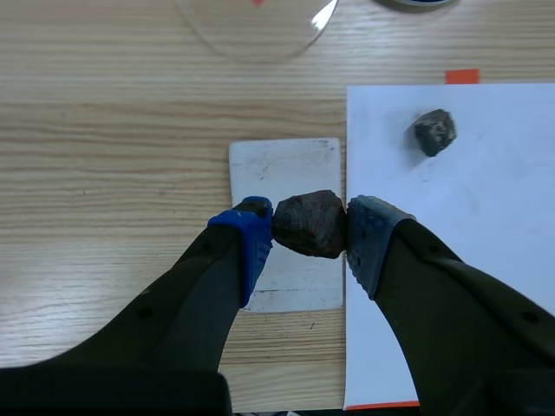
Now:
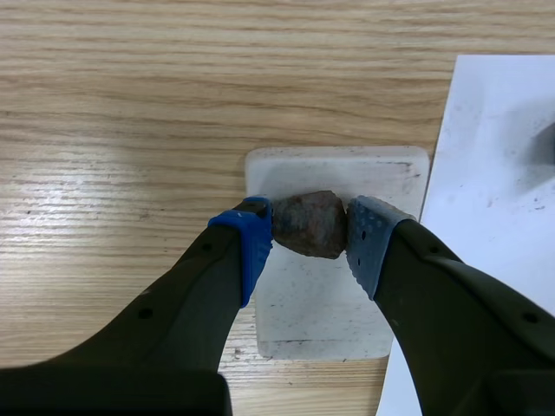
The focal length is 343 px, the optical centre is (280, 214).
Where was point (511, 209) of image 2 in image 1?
[406, 181]
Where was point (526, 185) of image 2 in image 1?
[411, 164]
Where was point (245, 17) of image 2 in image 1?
[230, 70]
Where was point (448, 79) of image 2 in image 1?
[344, 99]
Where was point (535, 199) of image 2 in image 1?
[419, 174]
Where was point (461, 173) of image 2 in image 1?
[366, 156]
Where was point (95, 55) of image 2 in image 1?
[146, 91]
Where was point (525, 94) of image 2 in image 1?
[391, 106]
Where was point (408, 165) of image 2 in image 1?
[326, 142]
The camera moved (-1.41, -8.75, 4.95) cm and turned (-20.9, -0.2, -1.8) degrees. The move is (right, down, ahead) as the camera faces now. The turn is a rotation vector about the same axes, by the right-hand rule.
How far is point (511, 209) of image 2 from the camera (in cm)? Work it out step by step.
Match in image 1: (406, 181)
Lens distortion: small
Without the rotation = (406, 181) rotated by (20.9, 0.2, 1.8) degrees = (424, 48)
Shift in y = 48 - 209 = -161 px
Pixels from centre = 48 - 214 = -166 px
Depth = (focal length * move down - pixels from centre * move ahead) / shift = (343 * (-8.75) - (-166) * 4.95) / (-161) = (-3001.25 - (-821.7)) / (-161) = -2179.55 / (-161) = 13.5 cm
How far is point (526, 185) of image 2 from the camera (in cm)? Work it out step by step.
Match in image 1: (411, 164)
Lens distortion: small
Without the rotation = (411, 164) rotated by (20.9, 0.2, 1.8) degrees = (434, 27)
Shift in y = 27 - 185 = -158 px
Pixels from centre = 27 - 214 = -187 px
Depth = (focal length * move down - pixels from centre * move ahead) / shift = (343 * (-8.75) - (-187) * 4.95) / (-158) = (-3001.25 - (-925.65)) / (-158) = -2075.6 / (-158) = 13.1 cm
